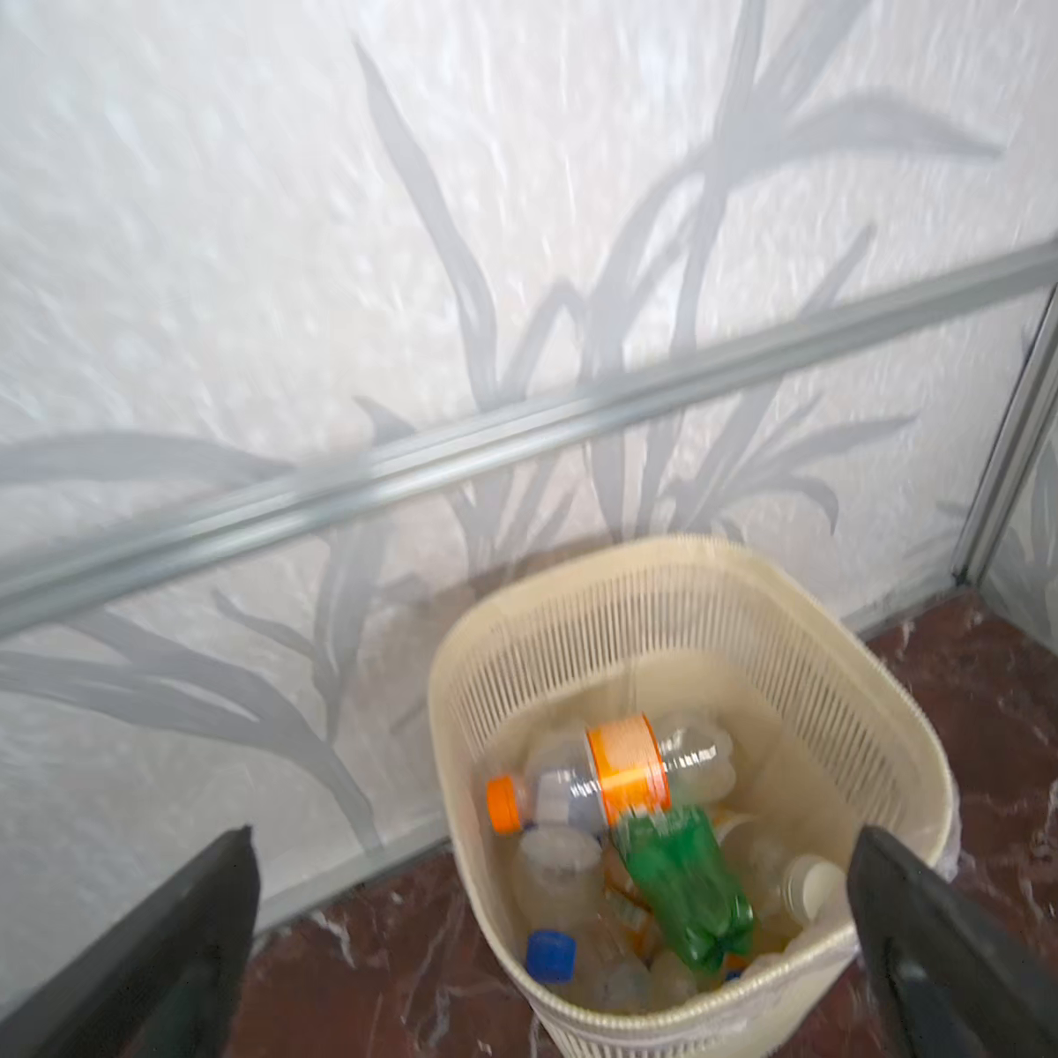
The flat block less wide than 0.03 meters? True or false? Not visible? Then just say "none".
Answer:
none
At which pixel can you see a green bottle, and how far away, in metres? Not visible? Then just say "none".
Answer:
column 685, row 879, 0.40 meters
